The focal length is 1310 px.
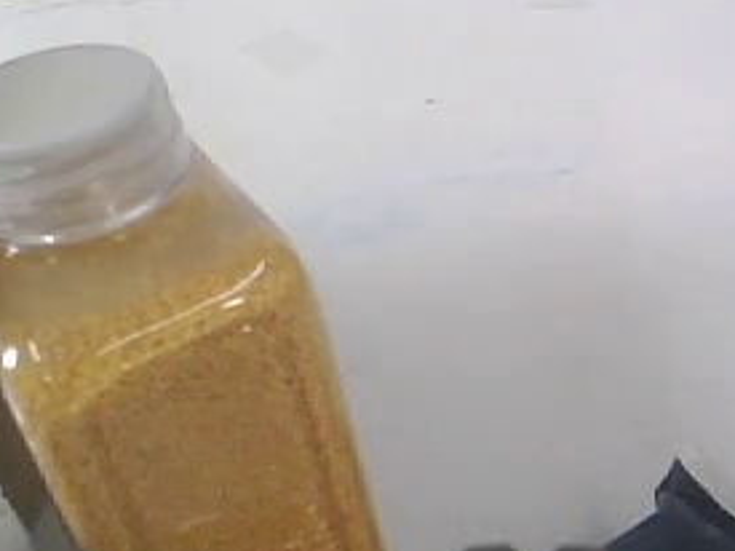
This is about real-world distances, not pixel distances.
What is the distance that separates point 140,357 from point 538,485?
6.11 inches

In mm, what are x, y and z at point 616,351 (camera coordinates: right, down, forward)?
(74, 23, 388)

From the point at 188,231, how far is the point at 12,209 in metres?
0.029

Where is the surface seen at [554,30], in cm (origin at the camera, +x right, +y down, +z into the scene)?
(8.2, -10.8, 57.5)

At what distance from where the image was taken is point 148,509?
0.768 ft

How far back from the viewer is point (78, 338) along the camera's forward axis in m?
0.223

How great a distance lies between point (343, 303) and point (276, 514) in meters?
0.190

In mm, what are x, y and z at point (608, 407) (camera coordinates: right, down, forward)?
(68, 37, 367)

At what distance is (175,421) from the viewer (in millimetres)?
229

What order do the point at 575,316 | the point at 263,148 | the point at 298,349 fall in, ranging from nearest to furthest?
the point at 298,349 < the point at 575,316 < the point at 263,148

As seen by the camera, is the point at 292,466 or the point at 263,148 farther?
the point at 263,148

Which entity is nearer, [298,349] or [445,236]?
[298,349]

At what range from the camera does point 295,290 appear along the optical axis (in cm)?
23.1

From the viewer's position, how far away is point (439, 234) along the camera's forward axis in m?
0.458

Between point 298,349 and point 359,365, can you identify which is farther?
point 359,365

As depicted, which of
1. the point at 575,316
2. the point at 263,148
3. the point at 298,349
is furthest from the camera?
the point at 263,148

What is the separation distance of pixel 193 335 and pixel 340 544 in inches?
2.33

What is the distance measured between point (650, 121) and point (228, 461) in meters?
0.304

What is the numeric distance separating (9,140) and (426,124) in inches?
12.43

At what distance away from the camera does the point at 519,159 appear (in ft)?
1.609

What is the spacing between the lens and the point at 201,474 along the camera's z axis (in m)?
0.236

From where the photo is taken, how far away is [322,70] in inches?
22.99

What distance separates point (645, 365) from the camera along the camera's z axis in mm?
379
